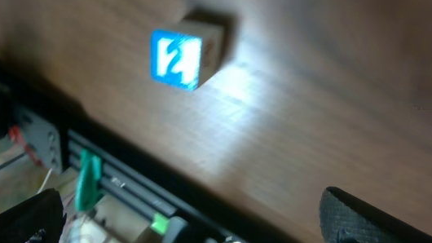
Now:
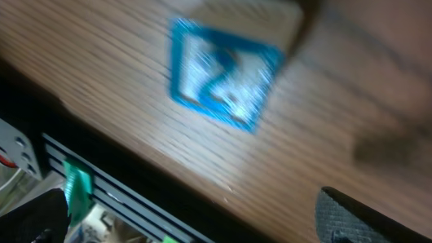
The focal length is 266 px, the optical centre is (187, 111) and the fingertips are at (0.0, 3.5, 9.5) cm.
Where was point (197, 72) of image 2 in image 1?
[163, 60]
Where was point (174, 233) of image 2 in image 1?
[162, 206]
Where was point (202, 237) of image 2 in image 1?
[184, 206]
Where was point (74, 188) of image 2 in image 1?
[86, 175]
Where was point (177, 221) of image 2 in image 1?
[166, 194]
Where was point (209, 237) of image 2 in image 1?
[190, 204]
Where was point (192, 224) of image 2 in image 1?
[176, 196]
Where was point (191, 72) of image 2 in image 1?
[160, 60]
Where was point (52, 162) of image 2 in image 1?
[72, 158]
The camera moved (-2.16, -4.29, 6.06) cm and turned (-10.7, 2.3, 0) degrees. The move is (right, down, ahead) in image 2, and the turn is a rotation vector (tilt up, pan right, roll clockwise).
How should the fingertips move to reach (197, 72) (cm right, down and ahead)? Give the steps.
Match in image 1: (163, 60)
Lens distortion: small
Corrected for the turn = (163, 60) rotated by (10.7, -2.3, 0) degrees = (151, 6)
Parallax in y = 6 - 72 = -66 px
Pixels from centre = 6 - 111 = -105 px
Depth = (focal length · move down - pixels from centre · move ahead) / parallax = (266 · (-4.29) - (-105) · 6.06) / (-66) = (-1141.14 - (-636.3)) / (-66) = -504.84 / (-66) = 7.6 cm
Right of the camera = (x - centre x) · depth / focal length = (197 - 187) · 7.6 / 266 = 0.3 cm
Down from the camera = (y - centre y) · depth / focal length = (72 - 111) · 7.6 / 266 = -1.1 cm
Offset = (right, down, depth) - fingertips = (0.3, -1.1, 7.6) - (0.0, 3.5, 9.5) = (0.3, -4.6, -1.9) cm
Between the fingers? no
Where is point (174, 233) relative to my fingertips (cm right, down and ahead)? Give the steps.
Match in image 1: (162, 206)
Lens distortion: small
Corrected for the turn = (162, 206) rotated by (10.7, -2.3, 0) degrees = (153, 153)
Parallax in y = 153 - 233 = -80 px
Pixels from centre = 153 - 111 = 42 px
Depth = (focal length · move down - pixels from centre · move ahead) / parallax = (266 · (-4.29) - 42 · 6.06) / (-80) = (-1141.14 - 254.52) / (-80) = -1395.66 / (-80) = 17.4 cm
Right of the camera = (x - centre x) · depth / focal length = (174 - 187) · 17.4 / 266 = -0.9 cm
Down from the camera = (y - centre y) · depth / focal length = (233 - 111) · 17.4 / 266 = 8.0 cm
Offset = (right, down, depth) - fingertips = (-0.9, 8.0, 17.4) - (0.0, 3.5, 9.5) = (-0.9, 4.5, 7.9) cm
Between the fingers? no
